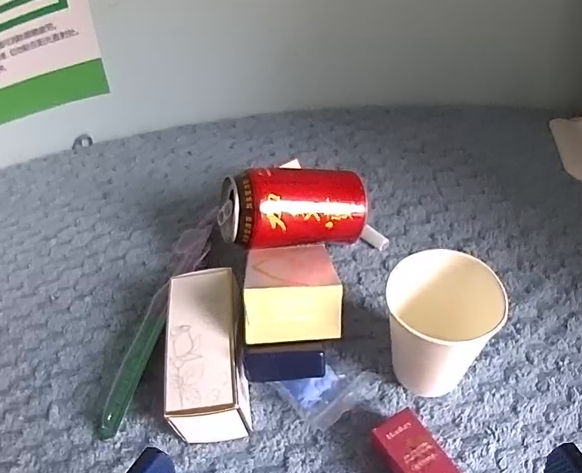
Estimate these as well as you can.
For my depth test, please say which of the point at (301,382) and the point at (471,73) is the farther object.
The point at (471,73), I'd say.

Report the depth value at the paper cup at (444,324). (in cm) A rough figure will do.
Around 32 cm.

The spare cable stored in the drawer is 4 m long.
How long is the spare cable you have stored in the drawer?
The spare cable is 4 m long.

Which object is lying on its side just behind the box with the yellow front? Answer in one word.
Can

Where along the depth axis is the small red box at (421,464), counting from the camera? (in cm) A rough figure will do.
26 cm from the camera.

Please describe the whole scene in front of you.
A red can lies on its side among several small boxes on a textured blue-grey cloth, with an empty white cup to the right and a long green item in clear plastic to the left. A red box sits near the bottom edge, and a small clear bag with something blue in it lies in front of the dark blue box. Behind the cloth is a pale wall with part of a green and white sign at the upper left.

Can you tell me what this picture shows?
It shows a cluster of small boxes, a red drink can, a white cup and a few other items on a textured blue cloth.

